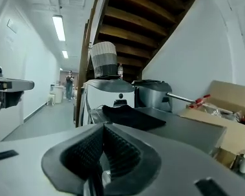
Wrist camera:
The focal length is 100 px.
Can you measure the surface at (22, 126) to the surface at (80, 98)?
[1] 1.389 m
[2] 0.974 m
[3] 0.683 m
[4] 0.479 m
1
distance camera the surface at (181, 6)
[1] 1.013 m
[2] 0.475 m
1
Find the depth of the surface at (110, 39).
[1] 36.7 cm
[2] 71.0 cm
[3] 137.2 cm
3
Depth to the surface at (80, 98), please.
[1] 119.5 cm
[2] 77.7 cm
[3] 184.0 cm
3
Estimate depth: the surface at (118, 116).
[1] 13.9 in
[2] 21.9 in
2
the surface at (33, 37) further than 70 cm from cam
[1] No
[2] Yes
2
